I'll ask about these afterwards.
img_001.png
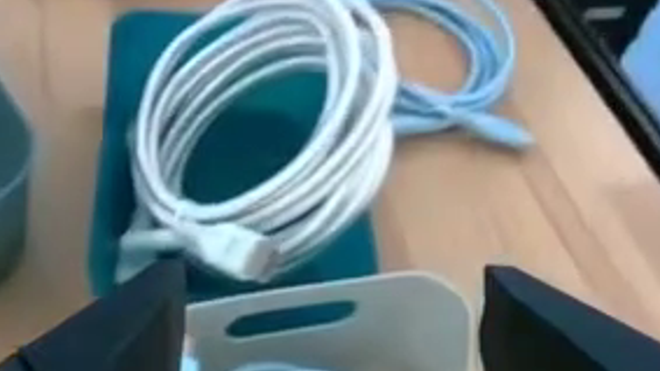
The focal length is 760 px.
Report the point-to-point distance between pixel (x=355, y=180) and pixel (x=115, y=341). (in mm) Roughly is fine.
About 270 millimetres.
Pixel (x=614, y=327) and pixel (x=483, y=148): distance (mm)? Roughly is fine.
About 415 millimetres.
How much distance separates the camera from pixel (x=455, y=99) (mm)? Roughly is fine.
About 491 millimetres.
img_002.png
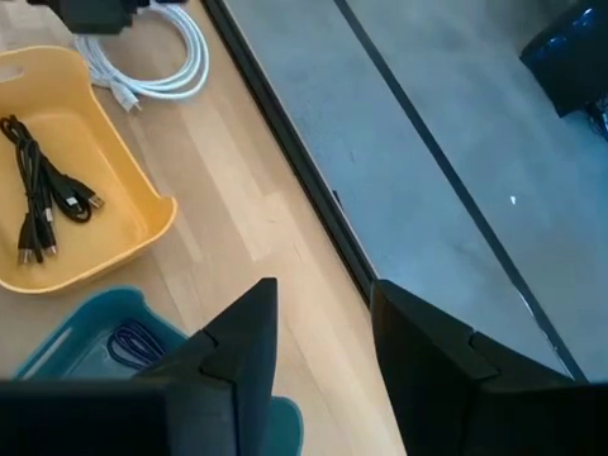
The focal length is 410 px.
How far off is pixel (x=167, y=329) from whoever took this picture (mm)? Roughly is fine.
About 347 millimetres.
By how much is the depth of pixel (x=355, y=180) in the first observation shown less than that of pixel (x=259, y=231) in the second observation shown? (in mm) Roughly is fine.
117 millimetres.
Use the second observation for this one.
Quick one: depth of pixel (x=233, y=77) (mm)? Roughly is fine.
About 519 millimetres.
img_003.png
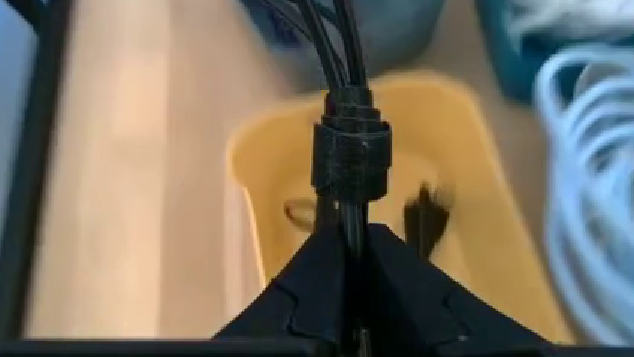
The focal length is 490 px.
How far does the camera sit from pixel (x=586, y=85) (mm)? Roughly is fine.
About 278 millimetres.
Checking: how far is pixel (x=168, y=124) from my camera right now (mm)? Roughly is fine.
About 381 millimetres.
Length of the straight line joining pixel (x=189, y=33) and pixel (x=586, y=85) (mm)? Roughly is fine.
About 308 millimetres.
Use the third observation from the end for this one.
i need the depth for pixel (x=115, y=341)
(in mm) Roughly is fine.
About 77 millimetres.
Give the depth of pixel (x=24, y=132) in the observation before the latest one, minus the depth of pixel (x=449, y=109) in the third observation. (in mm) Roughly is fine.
95 millimetres.
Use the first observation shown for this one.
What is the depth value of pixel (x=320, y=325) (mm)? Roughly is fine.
About 331 millimetres.
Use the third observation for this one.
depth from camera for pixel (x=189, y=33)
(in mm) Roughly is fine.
About 414 millimetres.
